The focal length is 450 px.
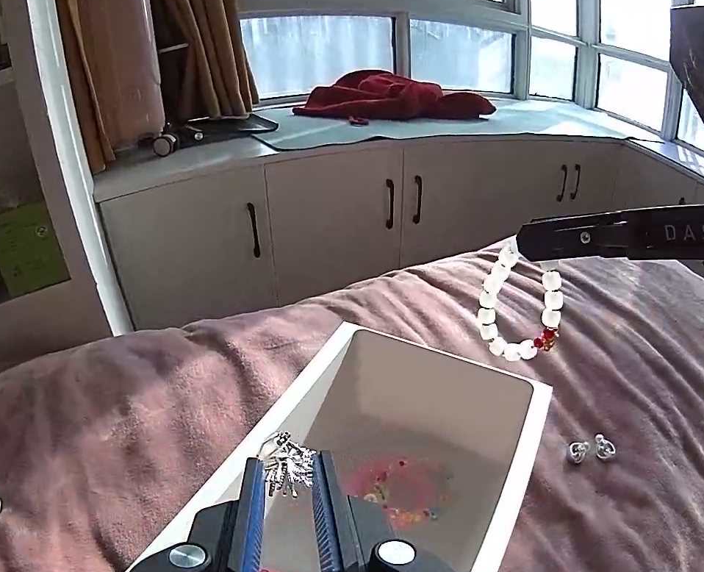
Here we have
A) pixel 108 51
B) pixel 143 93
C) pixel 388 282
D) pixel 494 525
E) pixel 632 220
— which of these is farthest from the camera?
pixel 143 93

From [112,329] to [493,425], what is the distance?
52.4cm

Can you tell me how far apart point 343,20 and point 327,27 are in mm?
71

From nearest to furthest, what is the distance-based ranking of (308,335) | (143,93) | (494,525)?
1. (494,525)
2. (308,335)
3. (143,93)

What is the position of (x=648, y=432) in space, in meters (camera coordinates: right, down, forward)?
(0.317, 0.134, 0.380)

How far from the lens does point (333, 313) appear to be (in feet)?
1.872

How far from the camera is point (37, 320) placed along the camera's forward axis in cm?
50.7

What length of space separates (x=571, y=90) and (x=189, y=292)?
7.448 ft

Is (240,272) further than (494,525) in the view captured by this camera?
Yes

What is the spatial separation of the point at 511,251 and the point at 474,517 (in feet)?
0.749

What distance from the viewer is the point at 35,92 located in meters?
0.391

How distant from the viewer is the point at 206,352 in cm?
49.1

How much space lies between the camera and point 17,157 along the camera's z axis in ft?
1.429

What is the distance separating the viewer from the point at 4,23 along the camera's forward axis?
1.085ft

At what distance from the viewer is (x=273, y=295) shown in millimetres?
1094

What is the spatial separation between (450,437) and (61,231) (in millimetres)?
508

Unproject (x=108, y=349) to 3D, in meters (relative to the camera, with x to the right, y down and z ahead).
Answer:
(-0.294, 0.071, 0.487)

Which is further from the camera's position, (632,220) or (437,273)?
(437,273)

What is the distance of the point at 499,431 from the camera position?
362mm

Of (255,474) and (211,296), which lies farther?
(211,296)

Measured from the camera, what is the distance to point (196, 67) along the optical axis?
3.521ft

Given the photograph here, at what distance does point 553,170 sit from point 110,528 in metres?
1.490

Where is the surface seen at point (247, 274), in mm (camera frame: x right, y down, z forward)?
(-242, -29, 1034)
